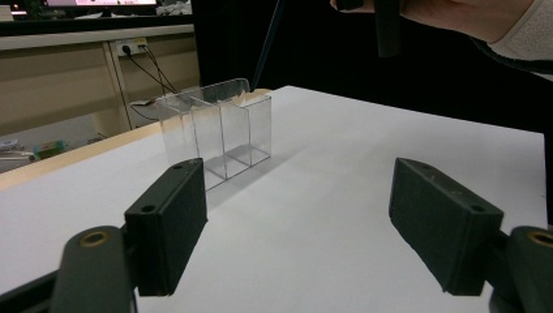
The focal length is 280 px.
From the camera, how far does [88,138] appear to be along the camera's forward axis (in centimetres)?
201.5

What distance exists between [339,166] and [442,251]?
30.3 cm

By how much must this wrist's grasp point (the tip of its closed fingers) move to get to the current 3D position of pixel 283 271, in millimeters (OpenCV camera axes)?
(-4, 88, 120)

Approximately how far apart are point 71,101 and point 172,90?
52.3 centimetres

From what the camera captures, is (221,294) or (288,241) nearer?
(221,294)

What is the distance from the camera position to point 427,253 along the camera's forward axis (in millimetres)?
86

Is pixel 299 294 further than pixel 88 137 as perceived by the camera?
No

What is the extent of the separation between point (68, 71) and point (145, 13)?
0.683 meters

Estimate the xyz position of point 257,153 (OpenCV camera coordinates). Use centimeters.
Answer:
(-2.6, -0.4, 37.6)

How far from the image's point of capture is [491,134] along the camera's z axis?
0.466 meters

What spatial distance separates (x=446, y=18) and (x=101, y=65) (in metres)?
1.643

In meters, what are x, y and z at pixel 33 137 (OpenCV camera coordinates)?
(-1.634, -0.125, 1.880)

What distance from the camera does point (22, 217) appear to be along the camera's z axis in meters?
0.291

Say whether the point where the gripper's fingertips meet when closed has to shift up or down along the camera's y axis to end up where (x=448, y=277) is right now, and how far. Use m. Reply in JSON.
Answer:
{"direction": "down", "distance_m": 0.026}

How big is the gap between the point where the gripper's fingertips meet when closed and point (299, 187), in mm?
226

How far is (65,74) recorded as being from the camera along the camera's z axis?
1.396 meters

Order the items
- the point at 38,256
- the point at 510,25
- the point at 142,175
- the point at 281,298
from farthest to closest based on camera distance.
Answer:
the point at 142,175 > the point at 510,25 > the point at 38,256 > the point at 281,298

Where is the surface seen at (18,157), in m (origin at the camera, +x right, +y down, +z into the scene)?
(-1.714, 0.006, 1.863)

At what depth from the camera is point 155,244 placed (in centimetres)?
6.7

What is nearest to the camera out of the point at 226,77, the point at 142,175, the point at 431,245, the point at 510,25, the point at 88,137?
the point at 431,245

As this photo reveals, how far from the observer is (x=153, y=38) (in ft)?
5.147

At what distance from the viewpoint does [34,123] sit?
4.604 ft

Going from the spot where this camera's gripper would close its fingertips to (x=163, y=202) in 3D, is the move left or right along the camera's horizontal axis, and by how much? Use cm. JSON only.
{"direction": "left", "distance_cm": 3.8}

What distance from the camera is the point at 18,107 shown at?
1344 mm

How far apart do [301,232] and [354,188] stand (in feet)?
0.325

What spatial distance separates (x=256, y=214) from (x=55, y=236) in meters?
0.193
